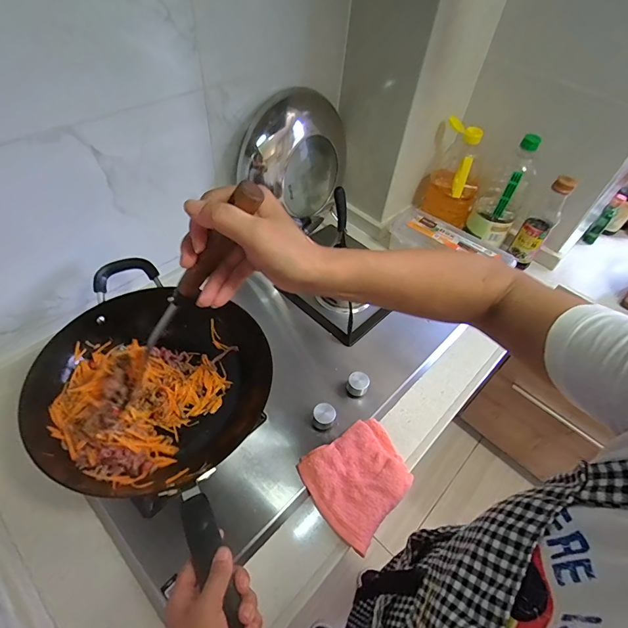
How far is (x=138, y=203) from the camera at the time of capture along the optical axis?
636 millimetres

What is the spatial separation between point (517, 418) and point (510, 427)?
0.050 meters

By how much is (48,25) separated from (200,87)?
21.3cm

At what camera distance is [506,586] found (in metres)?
0.256

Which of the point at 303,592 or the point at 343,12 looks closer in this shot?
the point at 303,592

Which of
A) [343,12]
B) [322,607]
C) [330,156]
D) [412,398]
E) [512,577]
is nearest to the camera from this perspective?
[512,577]

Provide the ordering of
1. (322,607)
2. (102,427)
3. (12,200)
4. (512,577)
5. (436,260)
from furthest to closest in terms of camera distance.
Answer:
(322,607) → (12,200) → (102,427) → (436,260) → (512,577)

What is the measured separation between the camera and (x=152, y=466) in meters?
0.507

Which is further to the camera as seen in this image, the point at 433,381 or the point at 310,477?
the point at 433,381

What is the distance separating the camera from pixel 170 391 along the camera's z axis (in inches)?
22.27

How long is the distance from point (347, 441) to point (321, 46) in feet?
2.577

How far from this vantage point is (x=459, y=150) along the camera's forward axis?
87.5cm

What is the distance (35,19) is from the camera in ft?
1.442

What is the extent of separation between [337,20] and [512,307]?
2.348 feet

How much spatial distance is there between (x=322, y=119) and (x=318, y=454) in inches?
26.97

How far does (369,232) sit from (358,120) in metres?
0.355

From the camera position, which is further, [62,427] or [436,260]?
[62,427]

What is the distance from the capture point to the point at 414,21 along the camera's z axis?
76.7 centimetres

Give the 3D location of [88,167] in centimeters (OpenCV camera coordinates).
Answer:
(-33.4, -21.7, 57.0)

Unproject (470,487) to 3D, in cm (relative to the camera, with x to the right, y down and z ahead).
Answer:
(63.9, 70.6, 157.0)

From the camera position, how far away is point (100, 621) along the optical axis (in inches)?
18.39

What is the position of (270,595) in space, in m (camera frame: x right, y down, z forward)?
(-0.057, 0.372, 0.508)

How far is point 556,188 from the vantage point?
0.766 metres
